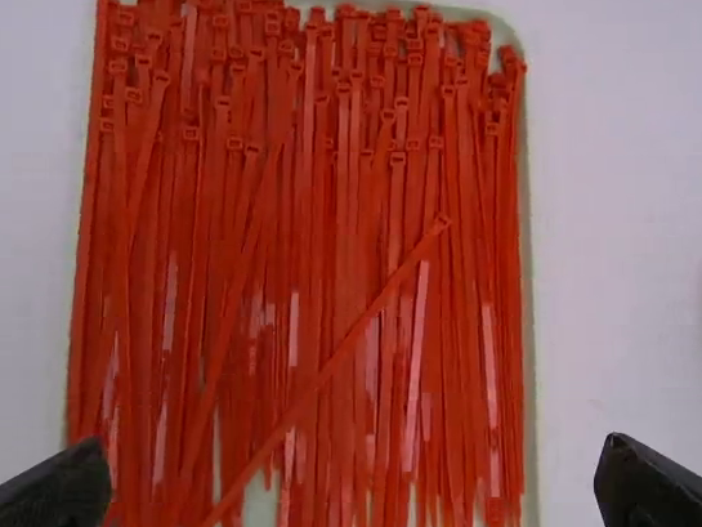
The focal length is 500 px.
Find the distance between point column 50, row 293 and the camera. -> about 267 millimetres
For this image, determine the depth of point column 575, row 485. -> about 306 millimetres
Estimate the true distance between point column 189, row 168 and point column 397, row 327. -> about 149 millimetres
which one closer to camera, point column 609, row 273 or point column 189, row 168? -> point column 189, row 168
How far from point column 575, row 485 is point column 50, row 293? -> about 326 millimetres
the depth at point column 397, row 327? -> about 293 millimetres
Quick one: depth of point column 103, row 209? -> about 272 millimetres
